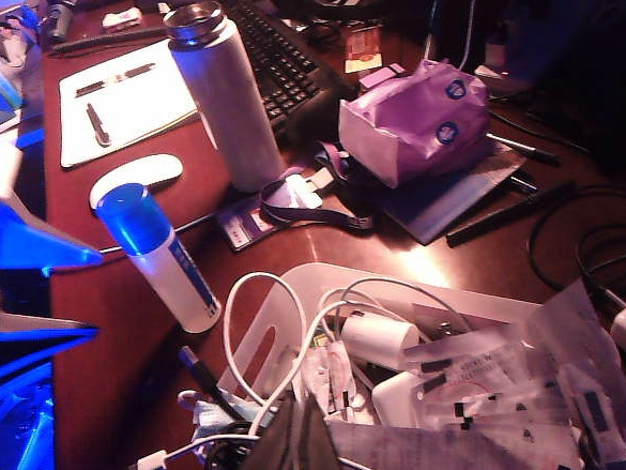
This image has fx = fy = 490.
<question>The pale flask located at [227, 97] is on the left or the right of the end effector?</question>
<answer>left</answer>
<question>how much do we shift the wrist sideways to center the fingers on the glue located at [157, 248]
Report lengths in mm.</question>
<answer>136 mm to the left</answer>
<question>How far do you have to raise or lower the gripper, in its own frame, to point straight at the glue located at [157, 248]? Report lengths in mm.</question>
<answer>132 mm down</answer>
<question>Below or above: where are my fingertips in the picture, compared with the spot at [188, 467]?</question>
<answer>above</answer>
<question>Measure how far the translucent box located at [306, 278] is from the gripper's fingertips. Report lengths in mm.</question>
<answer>261 mm</answer>
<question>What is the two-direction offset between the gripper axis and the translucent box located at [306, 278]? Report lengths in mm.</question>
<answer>24 mm to the left; 145 mm down</answer>
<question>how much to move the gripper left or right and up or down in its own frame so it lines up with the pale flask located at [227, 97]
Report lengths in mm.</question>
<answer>114 mm to the left; 70 mm down</answer>
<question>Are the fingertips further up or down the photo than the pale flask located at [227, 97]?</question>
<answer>down</answer>
